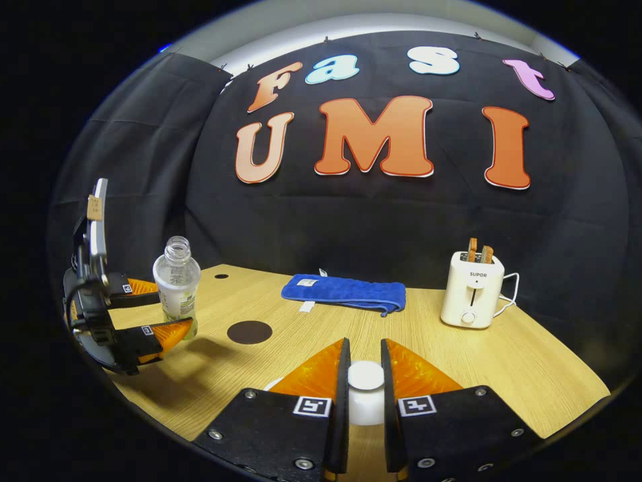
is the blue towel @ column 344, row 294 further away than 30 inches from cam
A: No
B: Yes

A

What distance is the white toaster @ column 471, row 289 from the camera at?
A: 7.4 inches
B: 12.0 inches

B

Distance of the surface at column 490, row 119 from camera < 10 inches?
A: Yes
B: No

B

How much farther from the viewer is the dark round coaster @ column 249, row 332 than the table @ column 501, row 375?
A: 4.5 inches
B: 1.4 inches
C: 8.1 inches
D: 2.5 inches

C

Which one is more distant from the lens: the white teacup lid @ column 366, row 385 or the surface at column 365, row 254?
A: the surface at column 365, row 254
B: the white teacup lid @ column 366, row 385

A

